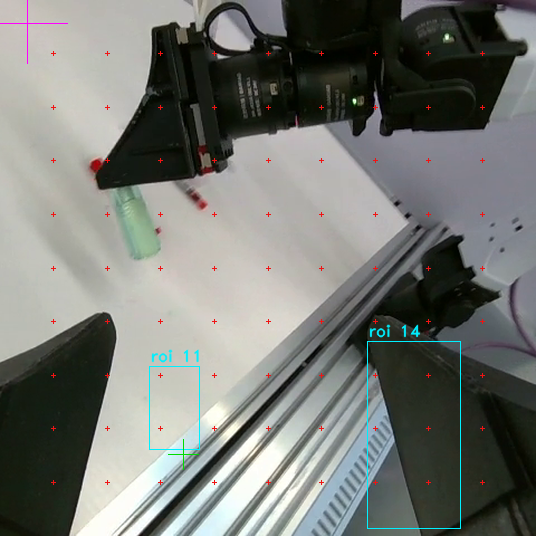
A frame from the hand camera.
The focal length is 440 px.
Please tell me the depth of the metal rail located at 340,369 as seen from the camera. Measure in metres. Approx. 0.52 meters
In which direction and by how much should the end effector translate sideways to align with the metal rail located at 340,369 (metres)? 0.11 meters right
